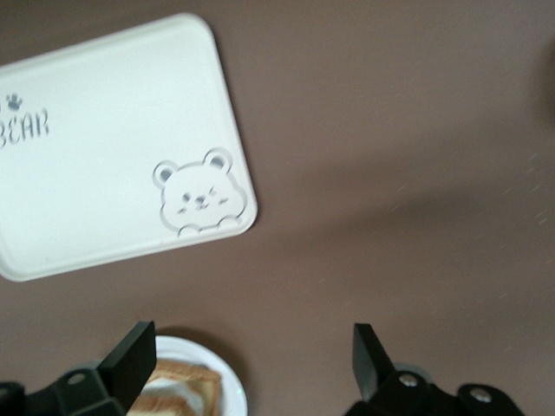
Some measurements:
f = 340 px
Question: What's the depth of the spot at pixel (18,60) in this frame? Answer in cm. A rough figure will do. Answer in JSON.
Answer: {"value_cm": 41}

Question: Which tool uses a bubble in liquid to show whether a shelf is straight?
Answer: a spirit level

Question: I'd like the distance from the camera to the spot at pixel (482,392). Answer in cm. A rough figure will do. Answer in JSON.
Answer: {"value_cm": 10}

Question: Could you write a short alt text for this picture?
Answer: A robot gripper hovers over a brown surface with a white bear-decorated board and a plate of bread.

Question: Estimate how far from the lens the spot at pixel (1,298) is. Answer in cm. A rough figure will do. Answer in JSON.
Answer: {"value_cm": 49}

Question: Tell me how far into the scene the plate seen at (233,394) sits, measured from the camera. Answer in cm. A rough figure will do. Answer in JSON.
Answer: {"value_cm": 48}

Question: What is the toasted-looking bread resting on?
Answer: a round white plate

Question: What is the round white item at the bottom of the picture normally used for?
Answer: serving food

